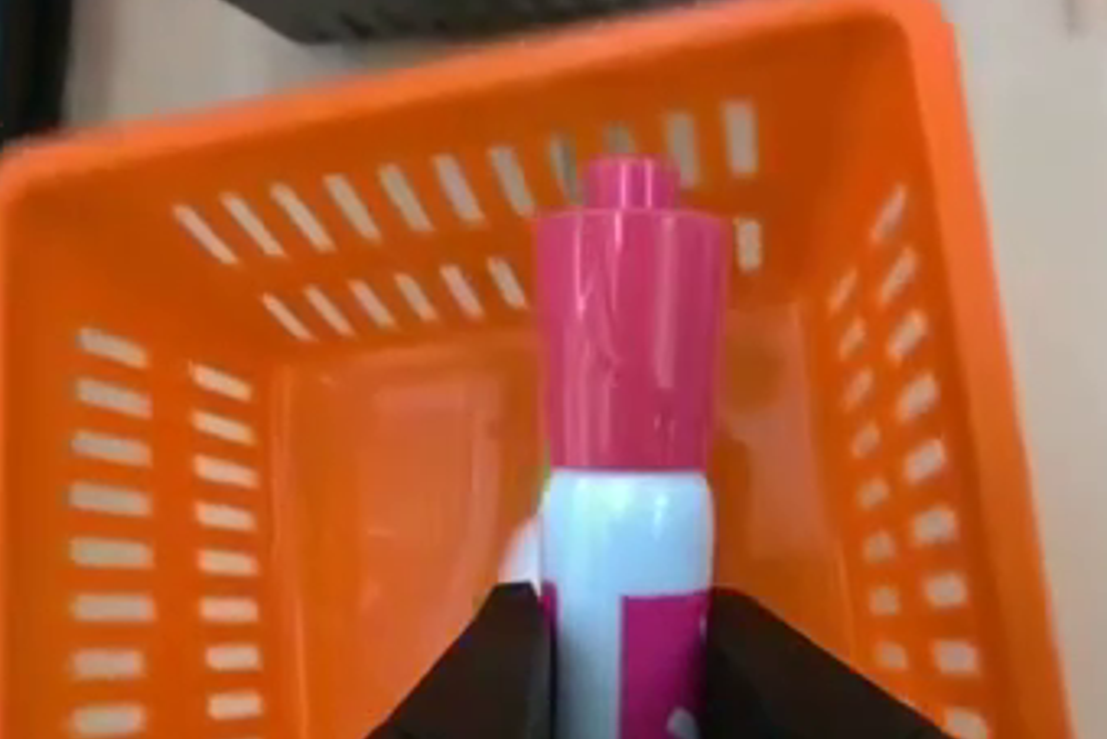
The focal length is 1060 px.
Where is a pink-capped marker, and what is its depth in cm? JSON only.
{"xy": [620, 486], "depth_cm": 9.2}
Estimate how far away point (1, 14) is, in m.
0.186
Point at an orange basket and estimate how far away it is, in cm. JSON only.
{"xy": [135, 519], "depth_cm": 14.0}
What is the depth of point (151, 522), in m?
0.143
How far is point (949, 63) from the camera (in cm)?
10.2
